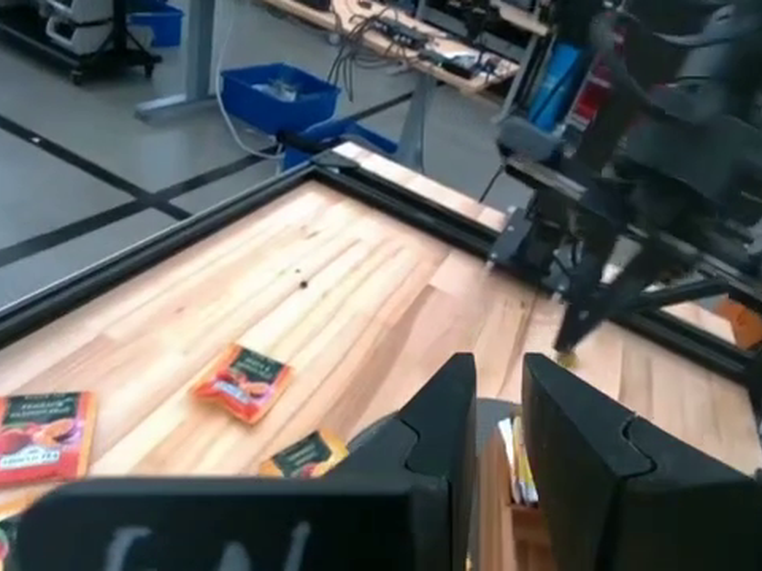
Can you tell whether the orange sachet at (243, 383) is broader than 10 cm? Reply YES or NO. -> NO
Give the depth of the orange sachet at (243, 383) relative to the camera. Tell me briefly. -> Close to 46.1 cm.
